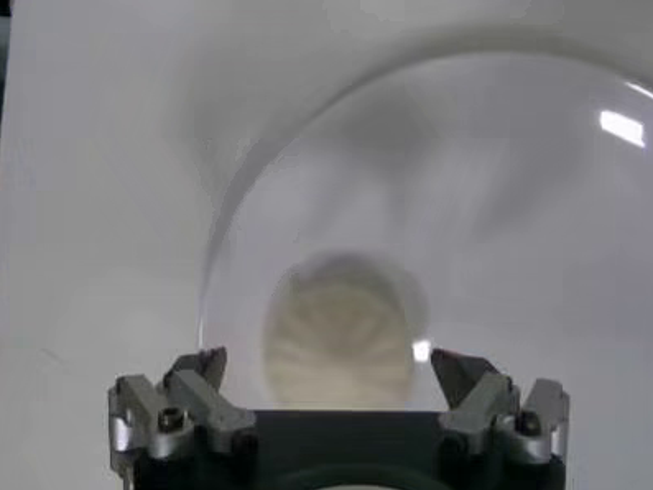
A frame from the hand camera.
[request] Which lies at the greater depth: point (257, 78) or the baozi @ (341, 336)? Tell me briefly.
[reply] Point (257, 78) is further.
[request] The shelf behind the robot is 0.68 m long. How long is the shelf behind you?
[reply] The shelf behind you is 0.68 m long.
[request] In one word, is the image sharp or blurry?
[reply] Blurry
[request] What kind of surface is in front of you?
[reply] A plain white surface
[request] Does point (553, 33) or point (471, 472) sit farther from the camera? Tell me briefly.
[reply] Point (553, 33).
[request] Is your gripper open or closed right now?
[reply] Your gripper is open, with its fingers spread wide apart.
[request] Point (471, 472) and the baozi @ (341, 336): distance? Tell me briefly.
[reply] approx 123 mm
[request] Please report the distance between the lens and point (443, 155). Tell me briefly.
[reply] The depth is 294 mm.
